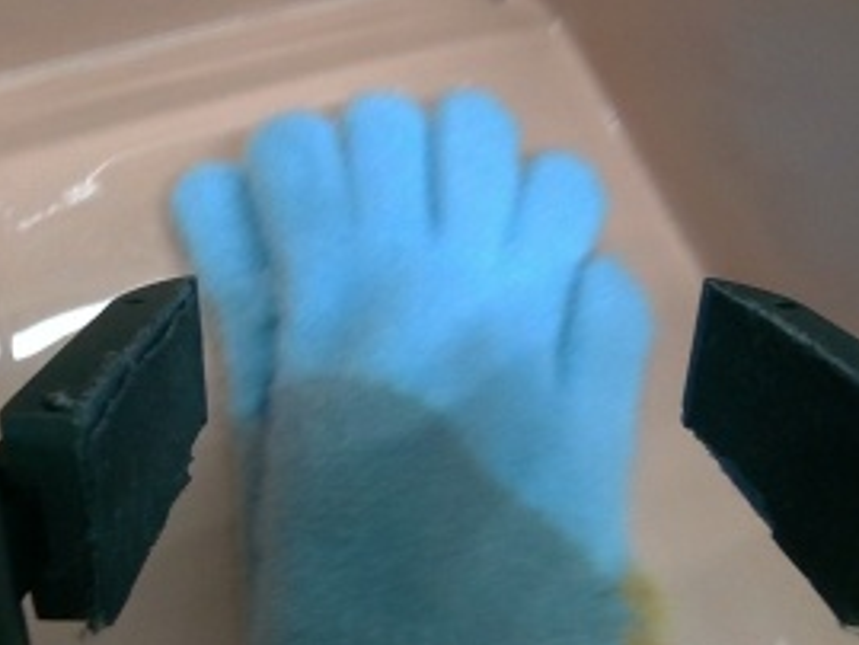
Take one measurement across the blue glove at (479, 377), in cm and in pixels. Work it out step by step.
Real size ≈ 8.1 cm
Edges: (228, 387), (643, 371)
Apparent size = sqrt((643 - 228)^2 + (387 - 371)^2) = 415 px
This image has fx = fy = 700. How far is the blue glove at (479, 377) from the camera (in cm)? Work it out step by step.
Distance = focal length * real size / apparent size = 700 * 8.1 / 415 = 13.7 cm
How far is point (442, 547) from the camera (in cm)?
9.2
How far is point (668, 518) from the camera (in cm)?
14.7
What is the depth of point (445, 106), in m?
0.15
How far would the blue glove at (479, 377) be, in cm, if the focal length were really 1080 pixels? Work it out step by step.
Distance = focal length * real size / apparent size = 1080 * 8.1 / 415 = 21.1 cm
